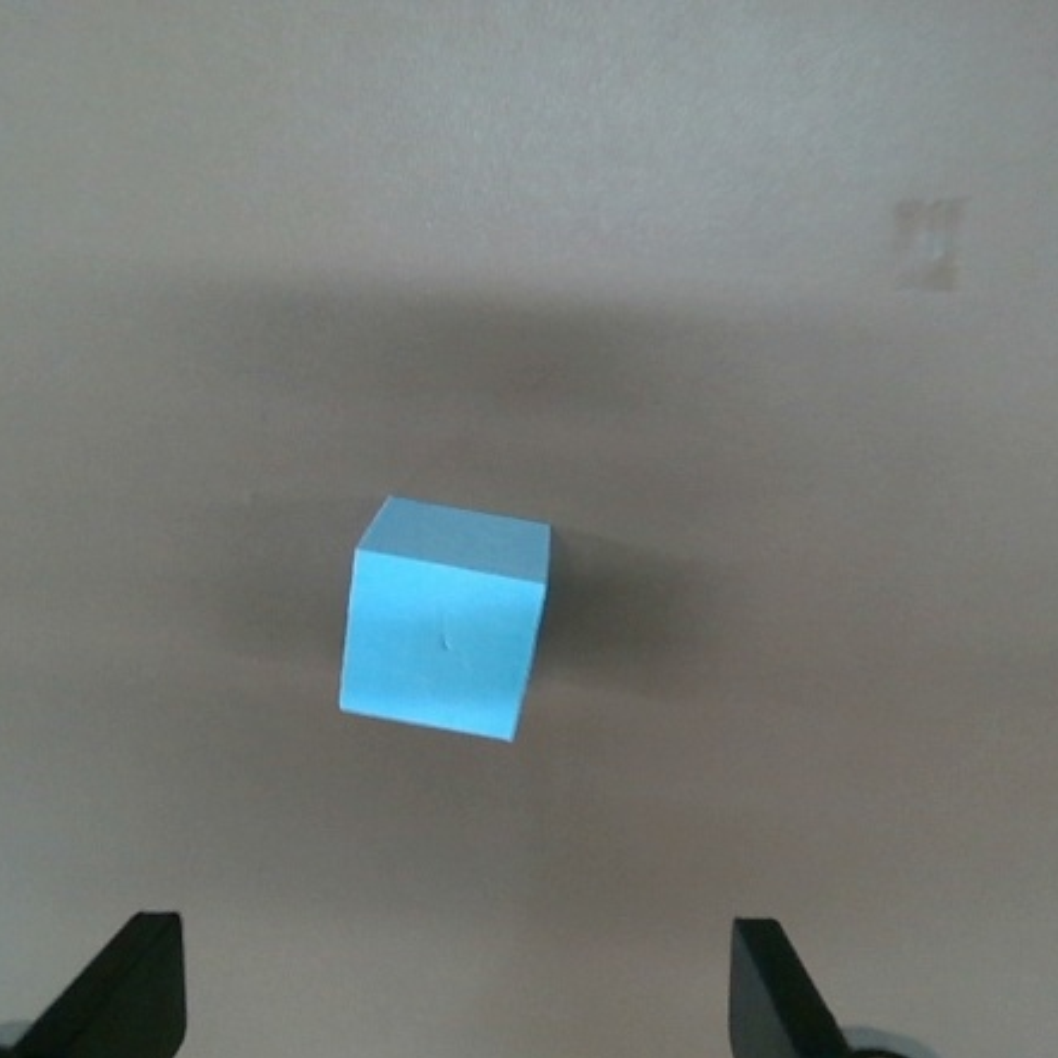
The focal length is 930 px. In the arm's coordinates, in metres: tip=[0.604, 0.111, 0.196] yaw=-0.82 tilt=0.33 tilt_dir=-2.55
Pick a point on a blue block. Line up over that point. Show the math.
Blue block: at (446, 604)
Going straight down, the gripper lands at: (512, 591)
Offset right in the picture ≈ -0.022 m
Offset up in the picture ≈ -0.004 m
Picture right, in the arm's axes = (cos(yaw), sin(yaw)) = (cos(-0.82), sin(-0.82)) = (0.682, -0.731)
Picture up, in the arm's axes = (-sin(yaw), cos(yaw)) = (0.731, 0.682)
Move = offset right * picture right + offset up * picture up = -0.022 * (0.682, -0.731) + (-0.004) * (0.731, 0.682) = (-0.018, 0.013) m
New position = tip + move = (0.604, 0.111) + (-0.018, 0.013) = (0.586, 0.124) m
Distance to move = sqrt((-0.018)^2 + 0.013^2) = 0.022 m
Lined up before moving (within 0.02 m)? 0.022 >= 0.02, so no
